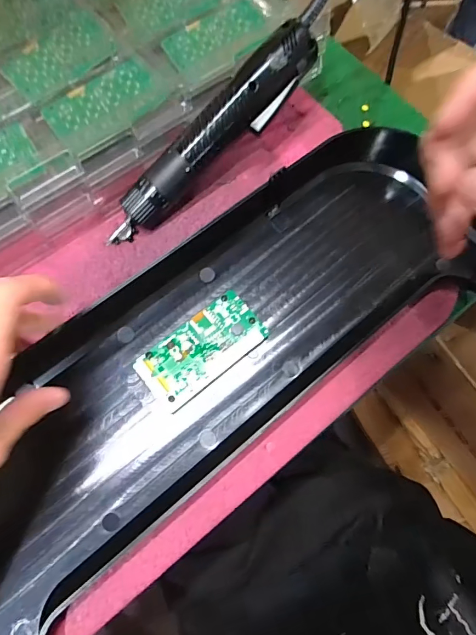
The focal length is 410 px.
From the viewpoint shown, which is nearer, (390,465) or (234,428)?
(234,428)

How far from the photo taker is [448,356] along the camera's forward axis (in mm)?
601

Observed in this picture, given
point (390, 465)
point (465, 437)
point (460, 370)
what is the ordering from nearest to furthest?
point (460, 370) < point (465, 437) < point (390, 465)

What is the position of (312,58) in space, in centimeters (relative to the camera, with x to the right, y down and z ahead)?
(5.8, -20.1, 31.9)

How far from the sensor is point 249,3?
1.228 feet

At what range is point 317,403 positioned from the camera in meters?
0.304

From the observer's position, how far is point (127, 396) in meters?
0.301

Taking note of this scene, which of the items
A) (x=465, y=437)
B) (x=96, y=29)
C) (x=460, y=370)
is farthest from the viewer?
(x=465, y=437)

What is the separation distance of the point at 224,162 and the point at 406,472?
2.452 feet

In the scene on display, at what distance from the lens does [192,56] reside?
1.185 ft

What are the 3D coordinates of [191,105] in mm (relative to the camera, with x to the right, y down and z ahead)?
(-37, -170, 329)

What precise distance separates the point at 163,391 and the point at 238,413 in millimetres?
57

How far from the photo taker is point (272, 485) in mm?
469

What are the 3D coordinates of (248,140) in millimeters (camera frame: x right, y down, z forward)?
(10, -167, 388)

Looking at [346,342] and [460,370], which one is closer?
[346,342]

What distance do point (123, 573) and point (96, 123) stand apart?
333mm

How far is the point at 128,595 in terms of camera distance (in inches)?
10.30

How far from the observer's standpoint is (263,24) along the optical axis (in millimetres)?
369

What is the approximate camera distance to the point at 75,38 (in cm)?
36.0

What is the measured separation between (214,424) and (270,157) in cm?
24.5

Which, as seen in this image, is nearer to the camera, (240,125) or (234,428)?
(234,428)

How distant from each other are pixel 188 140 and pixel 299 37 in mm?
112
